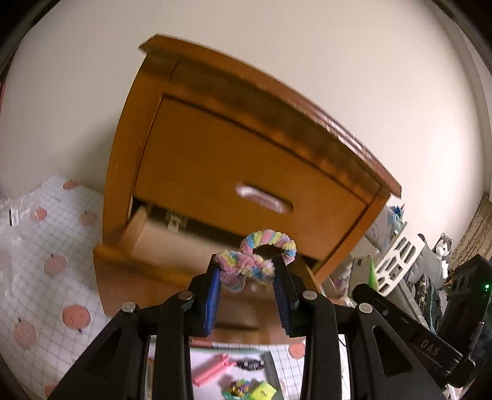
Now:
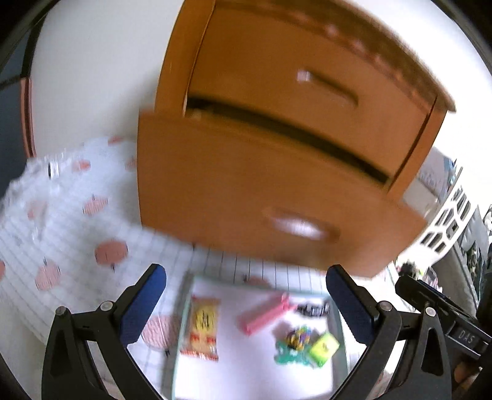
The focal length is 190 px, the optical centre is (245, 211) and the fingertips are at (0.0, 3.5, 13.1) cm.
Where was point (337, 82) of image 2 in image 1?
[274, 193]
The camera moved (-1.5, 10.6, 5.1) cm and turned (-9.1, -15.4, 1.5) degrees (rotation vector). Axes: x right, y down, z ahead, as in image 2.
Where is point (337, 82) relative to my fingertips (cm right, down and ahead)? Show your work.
Match in image 1: (274, 193)
Lens distortion: too large to triangulate
Depth by eye ≈ 19.4 cm
Right of the camera ≈ 12.9 cm
Down from the camera ≈ -17.9 cm
Offset = (right, down, depth) - fingertips = (12.9, -17.9, 19.4) - (0.0, 3.5, 13.1) = (12.9, -21.4, 6.3) cm
Between the fingers? no
